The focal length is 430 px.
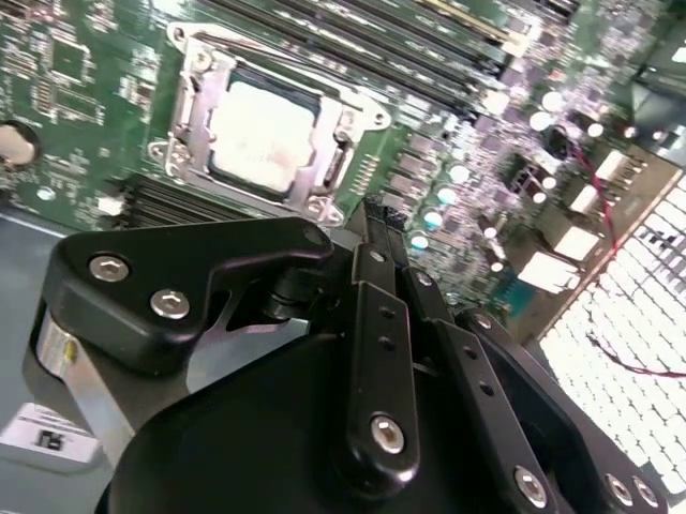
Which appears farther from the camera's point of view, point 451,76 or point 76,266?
point 451,76

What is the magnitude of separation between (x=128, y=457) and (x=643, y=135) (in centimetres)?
22.0

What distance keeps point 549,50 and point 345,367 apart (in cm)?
17.3

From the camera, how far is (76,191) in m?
0.222

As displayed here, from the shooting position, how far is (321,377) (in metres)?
0.077

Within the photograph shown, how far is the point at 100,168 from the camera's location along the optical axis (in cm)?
21.5

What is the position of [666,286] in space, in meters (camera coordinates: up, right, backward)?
(-0.012, 0.123, -0.160)

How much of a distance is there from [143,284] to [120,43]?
161 mm

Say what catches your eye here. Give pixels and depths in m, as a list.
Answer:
- thin metal cover [191, 118]: 0.194 m

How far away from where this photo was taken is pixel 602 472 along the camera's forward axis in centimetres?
7.8

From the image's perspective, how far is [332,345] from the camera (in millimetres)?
86

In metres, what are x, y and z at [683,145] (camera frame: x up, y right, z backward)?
(0.044, 0.138, -0.170)

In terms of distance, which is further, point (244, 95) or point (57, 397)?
point (244, 95)

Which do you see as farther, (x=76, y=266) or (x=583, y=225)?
(x=583, y=225)

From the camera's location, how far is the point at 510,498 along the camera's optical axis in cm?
6.0

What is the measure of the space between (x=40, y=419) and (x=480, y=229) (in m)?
0.205

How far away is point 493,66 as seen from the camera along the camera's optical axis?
17.4 cm

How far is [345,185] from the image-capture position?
0.214 meters
